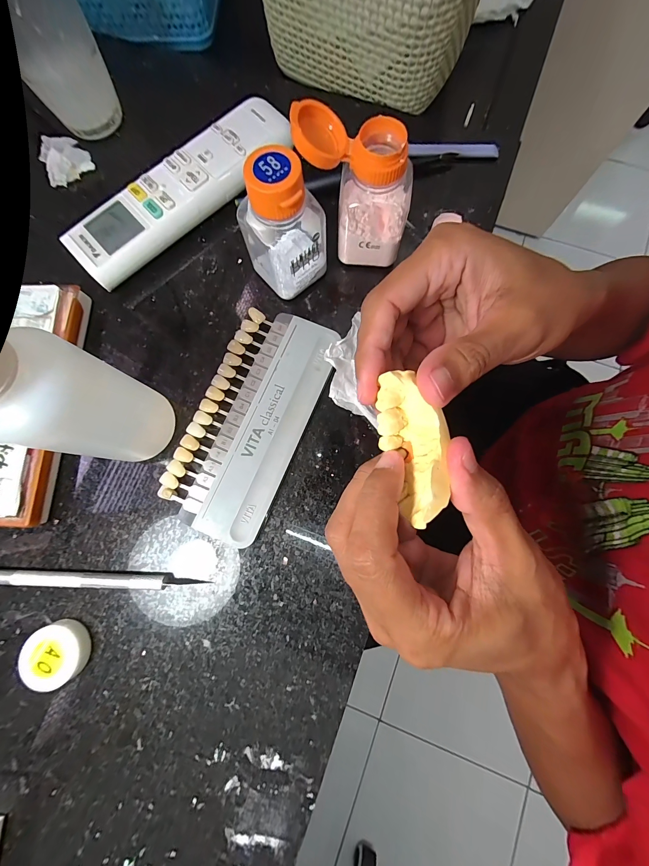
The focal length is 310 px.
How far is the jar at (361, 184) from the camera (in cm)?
18.4
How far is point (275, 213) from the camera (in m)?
0.166
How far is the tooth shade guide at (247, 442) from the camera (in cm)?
19.6
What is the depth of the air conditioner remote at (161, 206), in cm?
22.0
